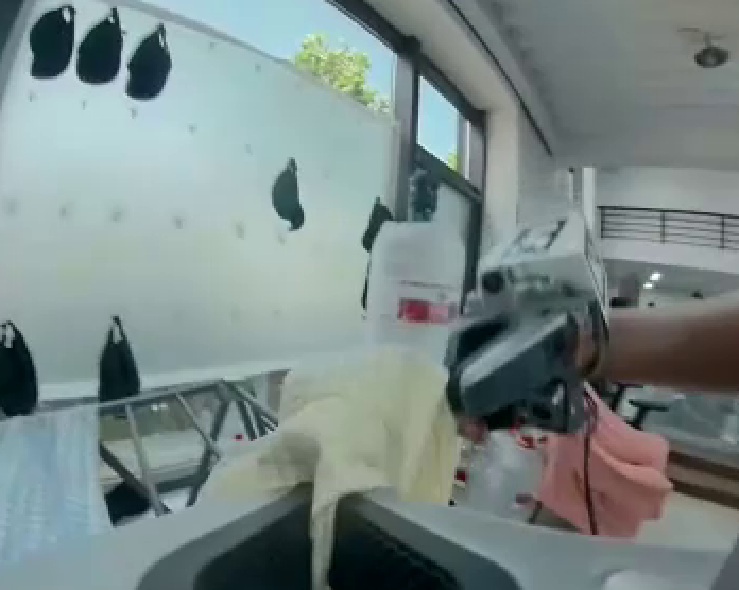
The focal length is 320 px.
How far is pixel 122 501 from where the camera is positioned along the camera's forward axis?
27.02 inches

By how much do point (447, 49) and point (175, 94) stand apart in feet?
5.313

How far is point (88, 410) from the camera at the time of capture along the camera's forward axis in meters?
0.441

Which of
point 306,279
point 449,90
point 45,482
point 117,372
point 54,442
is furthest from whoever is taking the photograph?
point 449,90

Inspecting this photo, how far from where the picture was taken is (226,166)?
1.006 m

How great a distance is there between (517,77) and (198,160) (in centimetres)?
219.4

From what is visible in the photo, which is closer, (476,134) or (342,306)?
(342,306)

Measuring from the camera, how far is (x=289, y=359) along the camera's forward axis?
1279 millimetres

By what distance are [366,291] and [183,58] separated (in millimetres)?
1234

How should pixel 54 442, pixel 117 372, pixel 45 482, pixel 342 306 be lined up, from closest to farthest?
1. pixel 45 482
2. pixel 54 442
3. pixel 117 372
4. pixel 342 306

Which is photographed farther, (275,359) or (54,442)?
(275,359)

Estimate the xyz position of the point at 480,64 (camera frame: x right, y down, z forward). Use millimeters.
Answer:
(731, -1448, 1807)

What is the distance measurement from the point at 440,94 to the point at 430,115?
26.0 centimetres

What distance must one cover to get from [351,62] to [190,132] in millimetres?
932

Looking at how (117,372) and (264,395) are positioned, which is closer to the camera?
(117,372)

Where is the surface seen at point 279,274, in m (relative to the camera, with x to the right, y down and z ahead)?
(-0.347, -0.082, 1.208)

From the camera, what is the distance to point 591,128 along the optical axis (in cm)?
272.7

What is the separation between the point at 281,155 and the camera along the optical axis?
1.166 meters

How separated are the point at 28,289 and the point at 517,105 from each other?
2944mm

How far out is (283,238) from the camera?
120.8 cm

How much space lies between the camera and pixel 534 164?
2.533 meters

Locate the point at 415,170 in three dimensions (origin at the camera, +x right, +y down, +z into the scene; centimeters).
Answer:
(24.9, -65.6, 167.3)

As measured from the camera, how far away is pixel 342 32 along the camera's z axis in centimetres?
135.3
